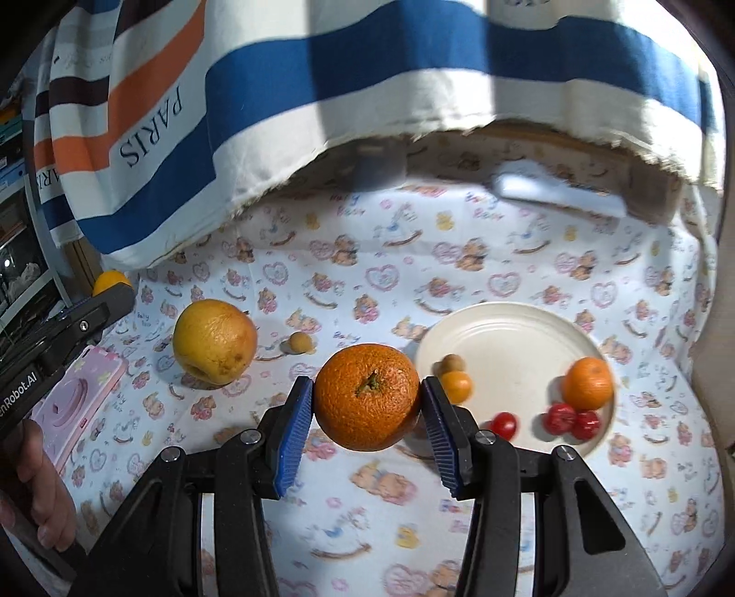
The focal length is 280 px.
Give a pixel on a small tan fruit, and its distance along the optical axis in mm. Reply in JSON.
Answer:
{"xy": [300, 343], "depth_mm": 290}

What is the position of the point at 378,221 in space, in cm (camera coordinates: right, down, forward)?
(1.1, -8.5, 26.3)

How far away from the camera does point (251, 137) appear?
146mm

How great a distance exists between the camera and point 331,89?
0.174 m

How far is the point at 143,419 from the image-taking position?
0.223 metres

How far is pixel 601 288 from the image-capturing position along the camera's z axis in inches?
9.43

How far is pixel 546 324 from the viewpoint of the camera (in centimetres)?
26.3

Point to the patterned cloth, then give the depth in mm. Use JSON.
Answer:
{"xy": [367, 275], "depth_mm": 305}

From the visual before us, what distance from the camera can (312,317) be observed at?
13.33 inches

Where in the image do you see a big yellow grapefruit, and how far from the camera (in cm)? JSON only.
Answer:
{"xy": [215, 340], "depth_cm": 22.4}

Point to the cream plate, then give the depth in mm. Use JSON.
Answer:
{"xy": [514, 339], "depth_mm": 264}

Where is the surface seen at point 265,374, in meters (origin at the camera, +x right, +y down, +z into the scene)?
(-0.107, 0.068, 0.276)

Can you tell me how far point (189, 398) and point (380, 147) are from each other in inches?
12.88

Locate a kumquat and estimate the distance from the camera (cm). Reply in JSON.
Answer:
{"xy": [455, 386], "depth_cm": 20.9}

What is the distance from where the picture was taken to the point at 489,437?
7.6 centimetres

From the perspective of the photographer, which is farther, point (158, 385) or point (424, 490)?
point (158, 385)

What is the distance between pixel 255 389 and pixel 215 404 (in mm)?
47

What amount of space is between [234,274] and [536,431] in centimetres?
38.7

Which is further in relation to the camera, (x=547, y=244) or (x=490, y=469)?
(x=547, y=244)

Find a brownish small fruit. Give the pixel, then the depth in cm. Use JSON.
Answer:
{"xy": [449, 363], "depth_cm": 23.4}

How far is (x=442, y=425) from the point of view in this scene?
0.283 feet

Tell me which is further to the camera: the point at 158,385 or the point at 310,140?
the point at 158,385

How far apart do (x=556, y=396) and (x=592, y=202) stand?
0.183 m
